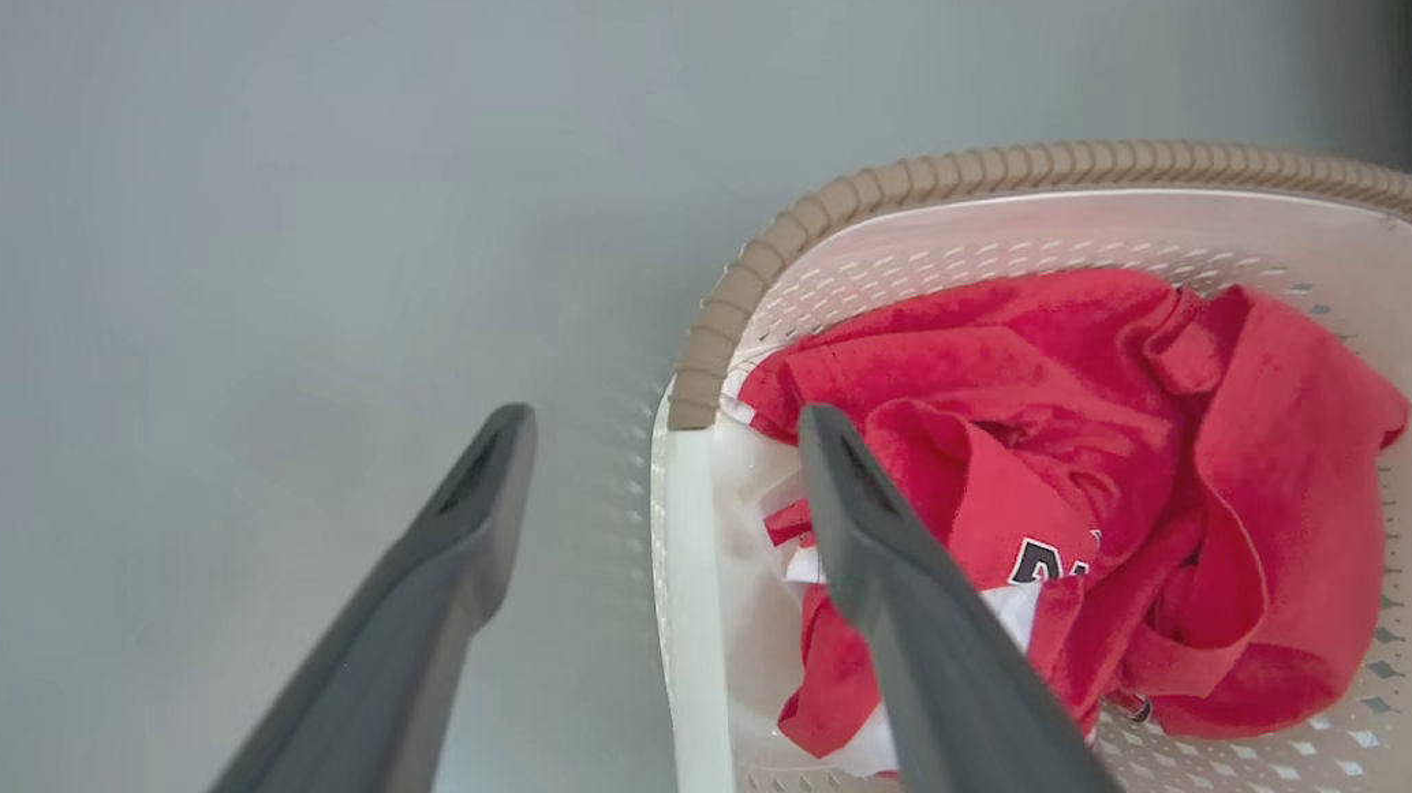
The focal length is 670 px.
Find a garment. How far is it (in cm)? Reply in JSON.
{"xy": [1121, 429], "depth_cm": 20.6}
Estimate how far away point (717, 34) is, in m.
0.313
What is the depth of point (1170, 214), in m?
0.188
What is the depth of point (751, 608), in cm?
24.4
